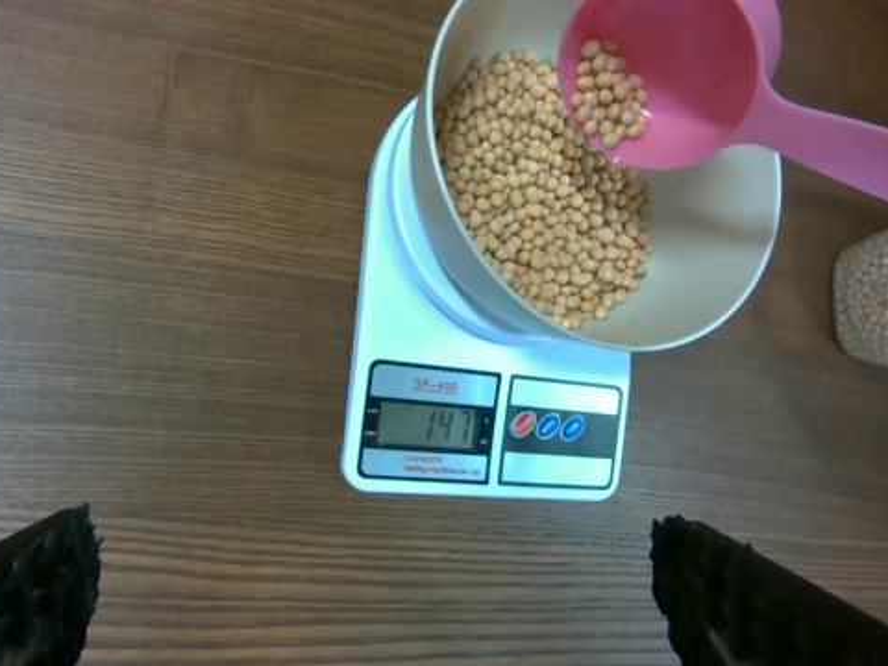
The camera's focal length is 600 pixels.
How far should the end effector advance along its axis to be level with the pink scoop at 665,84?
17.3 cm.
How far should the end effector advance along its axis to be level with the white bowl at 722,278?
17.5 cm.
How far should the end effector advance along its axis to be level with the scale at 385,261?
20.0 cm.
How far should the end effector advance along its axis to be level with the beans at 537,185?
20.8 cm.
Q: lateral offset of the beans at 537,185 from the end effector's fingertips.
Right 6.7 cm.
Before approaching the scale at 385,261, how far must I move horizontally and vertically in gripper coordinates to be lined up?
Left 0.3 cm, down 2.3 cm.
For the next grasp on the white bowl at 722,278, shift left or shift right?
Right.
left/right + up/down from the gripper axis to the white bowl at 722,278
Right 14.5 cm, down 2.1 cm.
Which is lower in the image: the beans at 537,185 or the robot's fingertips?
The robot's fingertips.
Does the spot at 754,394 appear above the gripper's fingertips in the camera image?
Yes.
